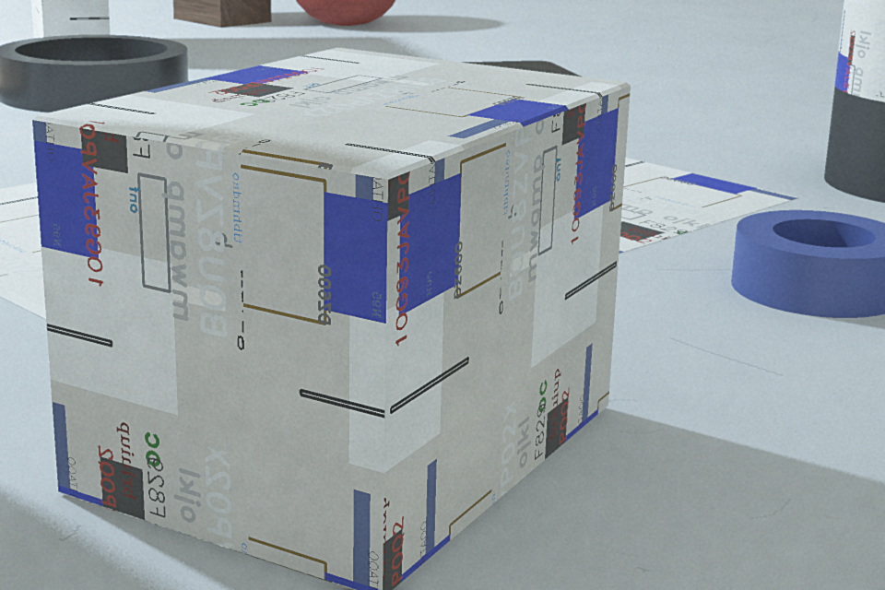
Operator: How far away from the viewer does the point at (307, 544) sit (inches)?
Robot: 10.7
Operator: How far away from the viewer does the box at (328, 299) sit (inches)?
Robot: 10.0
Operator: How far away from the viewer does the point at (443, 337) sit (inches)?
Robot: 10.6
